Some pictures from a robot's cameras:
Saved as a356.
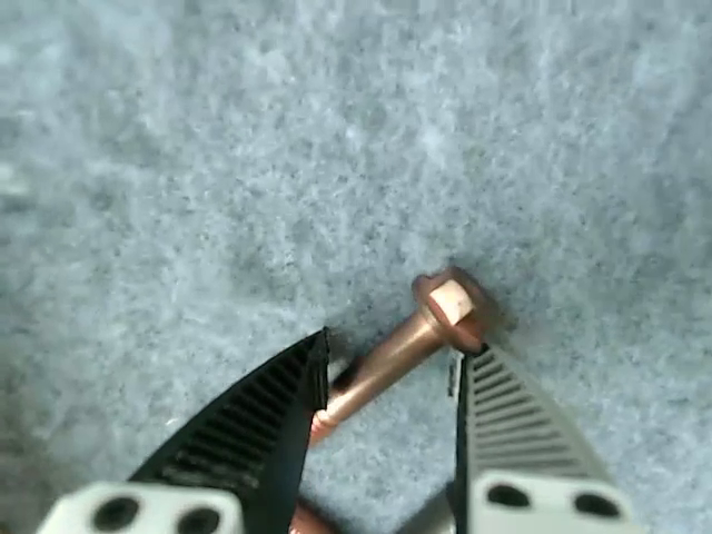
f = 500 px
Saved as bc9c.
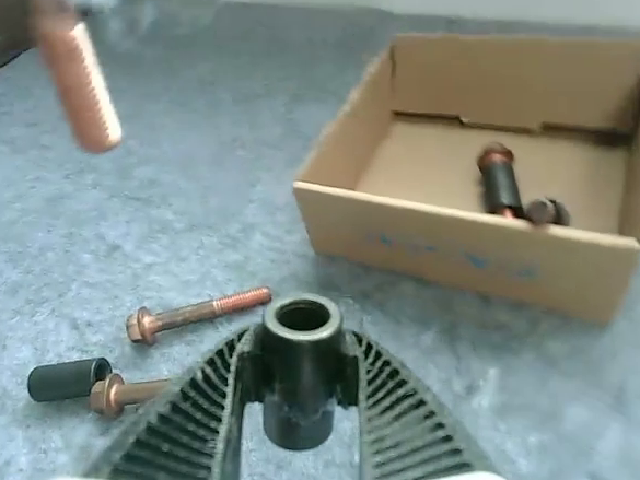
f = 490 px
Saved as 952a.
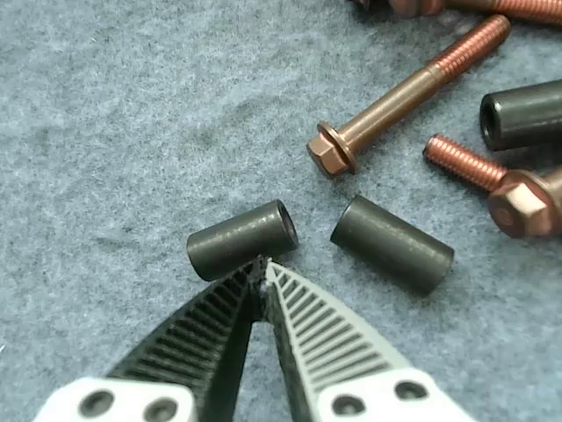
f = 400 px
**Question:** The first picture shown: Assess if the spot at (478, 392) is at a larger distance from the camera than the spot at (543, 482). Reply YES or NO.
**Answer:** YES

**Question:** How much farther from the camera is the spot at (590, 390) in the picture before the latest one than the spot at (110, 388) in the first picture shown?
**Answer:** 7.1 cm

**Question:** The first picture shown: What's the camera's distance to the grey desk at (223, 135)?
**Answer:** 10.0 cm

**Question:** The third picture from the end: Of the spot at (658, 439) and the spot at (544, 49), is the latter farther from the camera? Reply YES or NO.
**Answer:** NO

